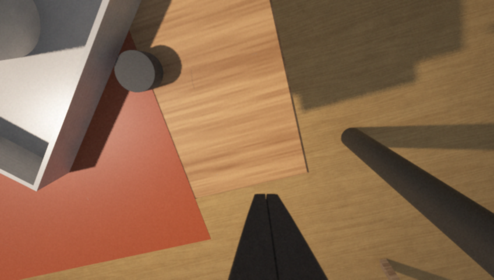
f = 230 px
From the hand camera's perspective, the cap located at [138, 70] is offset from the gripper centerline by 6.2 centimetres up.
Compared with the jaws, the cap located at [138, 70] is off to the left.
